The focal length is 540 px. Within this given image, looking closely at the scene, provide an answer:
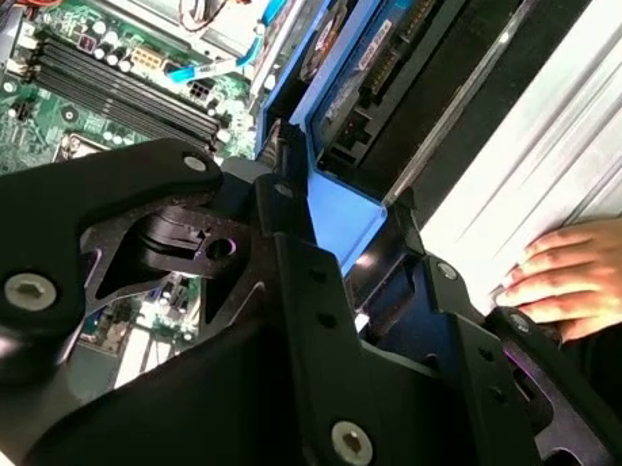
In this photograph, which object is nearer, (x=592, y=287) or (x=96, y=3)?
(x=96, y=3)

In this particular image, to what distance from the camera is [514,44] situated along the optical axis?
0.737 ft

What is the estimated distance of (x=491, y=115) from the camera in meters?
0.240

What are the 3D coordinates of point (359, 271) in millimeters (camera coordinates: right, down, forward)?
(13, 10, 145)

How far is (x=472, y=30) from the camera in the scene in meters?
0.137

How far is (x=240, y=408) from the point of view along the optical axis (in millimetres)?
71

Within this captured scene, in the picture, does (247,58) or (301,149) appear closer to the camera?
(301,149)

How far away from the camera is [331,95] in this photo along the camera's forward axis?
0.524ft

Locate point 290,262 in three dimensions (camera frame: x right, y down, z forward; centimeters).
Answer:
(-0.3, 0.5, 9.2)

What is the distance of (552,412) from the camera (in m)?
0.105

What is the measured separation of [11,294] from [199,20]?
0.329m

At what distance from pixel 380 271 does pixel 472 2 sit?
0.072m

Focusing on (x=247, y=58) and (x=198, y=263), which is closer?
(x=198, y=263)

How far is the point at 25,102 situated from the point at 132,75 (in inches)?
3.15

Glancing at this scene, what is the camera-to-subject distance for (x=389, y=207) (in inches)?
5.77

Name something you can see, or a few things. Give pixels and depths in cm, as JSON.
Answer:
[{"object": "disk", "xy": [390, 42], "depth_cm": 13.9}]

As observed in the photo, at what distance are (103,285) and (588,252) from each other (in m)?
0.452

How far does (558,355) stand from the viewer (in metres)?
0.116
